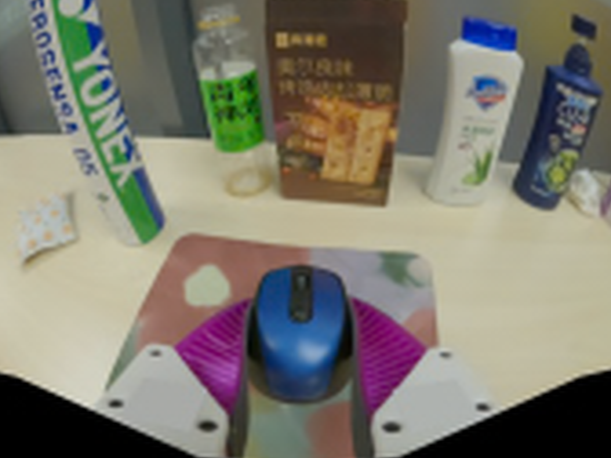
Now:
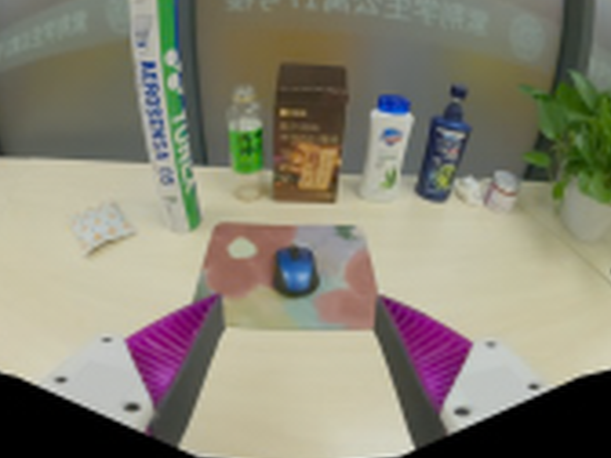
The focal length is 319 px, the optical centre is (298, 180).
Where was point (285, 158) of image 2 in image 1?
[294, 125]
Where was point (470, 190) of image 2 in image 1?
[587, 193]
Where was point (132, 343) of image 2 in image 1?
on the gripper
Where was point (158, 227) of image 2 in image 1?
[106, 233]
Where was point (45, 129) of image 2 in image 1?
[40, 101]
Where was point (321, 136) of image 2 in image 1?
[359, 85]
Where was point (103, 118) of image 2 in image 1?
hidden
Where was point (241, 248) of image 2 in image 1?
[207, 288]
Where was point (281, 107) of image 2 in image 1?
[278, 30]
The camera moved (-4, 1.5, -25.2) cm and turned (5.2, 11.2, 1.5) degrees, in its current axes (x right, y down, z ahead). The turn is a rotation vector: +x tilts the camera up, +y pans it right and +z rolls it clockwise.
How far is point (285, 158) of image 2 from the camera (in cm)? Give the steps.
In image 1: (294, 125)
Lens distortion: small
Corrected for the turn = (294, 125) rotated by (-5.2, -11.2, -1.5) degrees = (230, 155)
Shift in x = 230 - 285 = -55 px
Pixels from centre = 230 - 298 = -68 px
Depth = (focal length * move right - pixels from centre * move ahead) / shift = (319 * (-4) - (-68) * (-25.2)) / (-55) = (-1276 - 1713.6) / (-55) = -2989.6 / (-55) = 54.4 cm
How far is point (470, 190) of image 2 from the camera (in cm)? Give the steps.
In image 1: (587, 193)
Lens distortion: too large to triangulate
Depth by eye: about 60.7 cm
